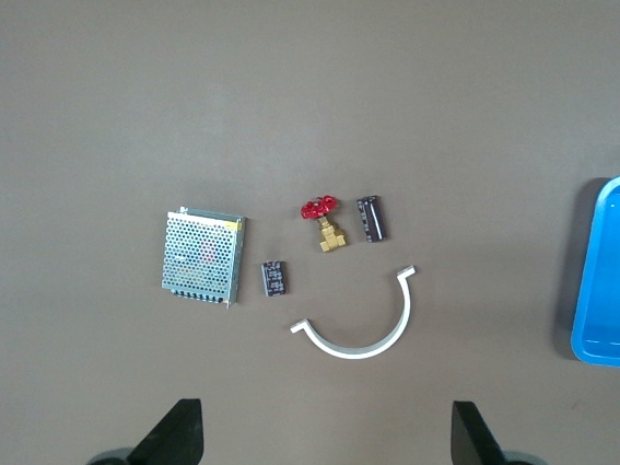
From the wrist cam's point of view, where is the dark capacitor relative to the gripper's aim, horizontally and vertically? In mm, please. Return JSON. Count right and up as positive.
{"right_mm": 35, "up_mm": 91}
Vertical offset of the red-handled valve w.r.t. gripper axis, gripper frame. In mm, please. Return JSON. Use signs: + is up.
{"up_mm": 80}
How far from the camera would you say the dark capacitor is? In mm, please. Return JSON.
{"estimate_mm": 581}
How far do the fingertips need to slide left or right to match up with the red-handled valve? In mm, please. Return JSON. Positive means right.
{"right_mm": -29}
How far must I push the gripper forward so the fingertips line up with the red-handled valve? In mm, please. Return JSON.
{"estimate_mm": 429}
